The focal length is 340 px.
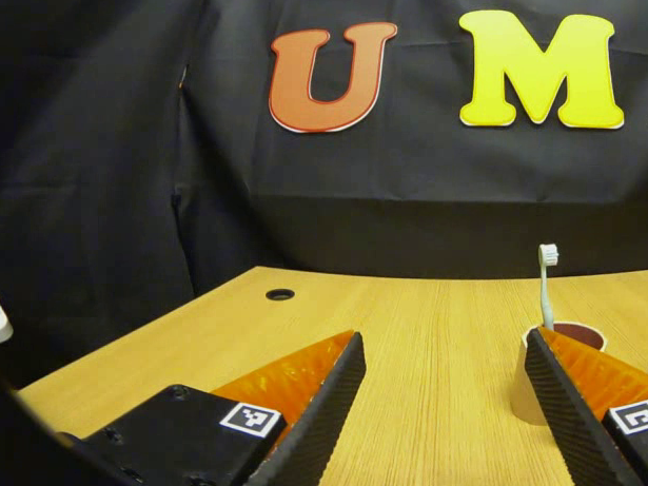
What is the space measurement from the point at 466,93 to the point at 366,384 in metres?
0.567

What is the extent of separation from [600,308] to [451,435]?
1.093ft

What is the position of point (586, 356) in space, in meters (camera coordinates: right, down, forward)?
(0.094, 0.056, 0.094)

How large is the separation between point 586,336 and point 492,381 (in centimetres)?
11.4

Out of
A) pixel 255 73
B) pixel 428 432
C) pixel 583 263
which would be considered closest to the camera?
pixel 428 432

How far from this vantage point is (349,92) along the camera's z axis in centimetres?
60.9

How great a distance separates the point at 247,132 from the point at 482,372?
2.140ft

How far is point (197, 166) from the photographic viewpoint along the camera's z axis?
720 mm

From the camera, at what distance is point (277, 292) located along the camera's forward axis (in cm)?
58.8

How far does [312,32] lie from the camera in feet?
2.022

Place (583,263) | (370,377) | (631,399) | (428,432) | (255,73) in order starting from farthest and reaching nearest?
(255,73)
(583,263)
(370,377)
(428,432)
(631,399)

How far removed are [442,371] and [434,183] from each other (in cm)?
38.4

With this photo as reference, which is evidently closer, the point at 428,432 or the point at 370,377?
the point at 428,432

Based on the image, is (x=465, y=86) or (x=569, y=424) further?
(x=465, y=86)

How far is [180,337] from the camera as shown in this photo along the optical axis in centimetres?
41.7

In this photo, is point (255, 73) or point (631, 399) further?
point (255, 73)

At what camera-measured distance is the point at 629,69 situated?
36.7 centimetres

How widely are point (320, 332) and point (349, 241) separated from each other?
0.271m

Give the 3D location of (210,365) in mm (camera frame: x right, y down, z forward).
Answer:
(-145, 160, 359)

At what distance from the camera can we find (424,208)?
0.586 m

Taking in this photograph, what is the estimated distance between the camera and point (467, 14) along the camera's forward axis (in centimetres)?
48.7

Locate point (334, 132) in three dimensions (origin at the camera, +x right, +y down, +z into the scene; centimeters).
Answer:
(1.2, -24.1, 62.9)

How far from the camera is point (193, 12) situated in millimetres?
593
